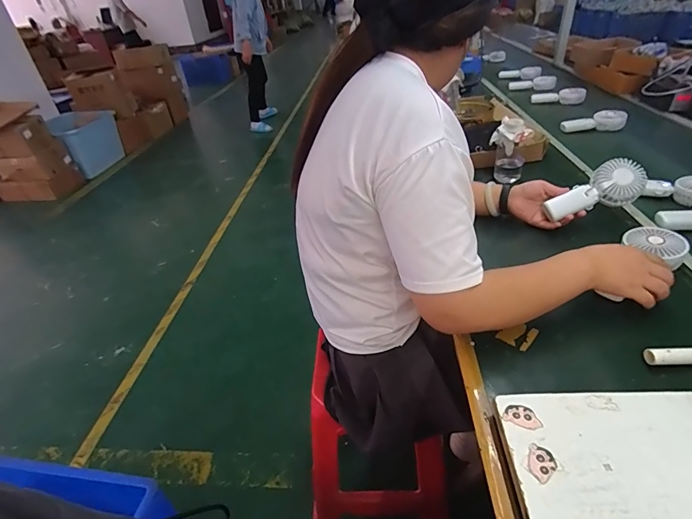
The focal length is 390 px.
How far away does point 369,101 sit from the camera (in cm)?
51.5

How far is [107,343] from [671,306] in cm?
202.6

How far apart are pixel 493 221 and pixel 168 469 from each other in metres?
1.262

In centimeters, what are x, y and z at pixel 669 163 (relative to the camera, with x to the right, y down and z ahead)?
(140.5, -41.5, 167.7)

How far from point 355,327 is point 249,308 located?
1.374 metres

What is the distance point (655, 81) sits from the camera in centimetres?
147.1

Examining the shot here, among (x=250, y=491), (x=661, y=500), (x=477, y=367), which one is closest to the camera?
(x=661, y=500)

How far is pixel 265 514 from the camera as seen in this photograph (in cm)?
112.1

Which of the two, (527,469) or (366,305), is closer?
(527,469)

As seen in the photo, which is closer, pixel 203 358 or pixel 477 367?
pixel 477 367

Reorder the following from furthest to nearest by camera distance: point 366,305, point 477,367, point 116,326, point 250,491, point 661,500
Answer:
point 116,326 → point 250,491 → point 366,305 → point 477,367 → point 661,500

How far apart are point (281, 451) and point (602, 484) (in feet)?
3.575

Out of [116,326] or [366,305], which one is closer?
[366,305]

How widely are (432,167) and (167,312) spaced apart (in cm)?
180.1

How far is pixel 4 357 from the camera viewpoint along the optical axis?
6.059 ft

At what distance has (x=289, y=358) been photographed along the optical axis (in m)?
1.616

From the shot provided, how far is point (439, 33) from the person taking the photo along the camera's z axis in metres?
0.578

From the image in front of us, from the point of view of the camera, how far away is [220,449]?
1.311 meters

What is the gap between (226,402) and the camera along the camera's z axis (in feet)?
4.878

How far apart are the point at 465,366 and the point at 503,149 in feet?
2.267

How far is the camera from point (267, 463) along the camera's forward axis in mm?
1249

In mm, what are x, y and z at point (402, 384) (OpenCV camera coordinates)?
(101, 224, 695)

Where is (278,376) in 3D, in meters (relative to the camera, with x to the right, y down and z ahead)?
(-0.268, 0.465, 1.541)
